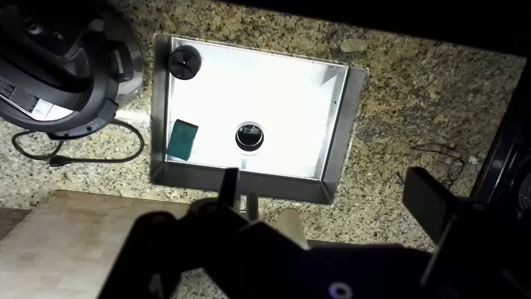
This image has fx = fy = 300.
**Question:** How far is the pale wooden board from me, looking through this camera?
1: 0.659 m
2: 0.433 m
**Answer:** 1

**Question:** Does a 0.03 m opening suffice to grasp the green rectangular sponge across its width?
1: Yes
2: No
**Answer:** 2

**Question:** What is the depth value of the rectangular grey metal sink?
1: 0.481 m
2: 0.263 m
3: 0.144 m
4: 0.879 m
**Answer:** 4

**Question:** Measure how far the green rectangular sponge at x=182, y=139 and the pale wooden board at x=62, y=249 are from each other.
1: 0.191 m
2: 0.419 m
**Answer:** 2

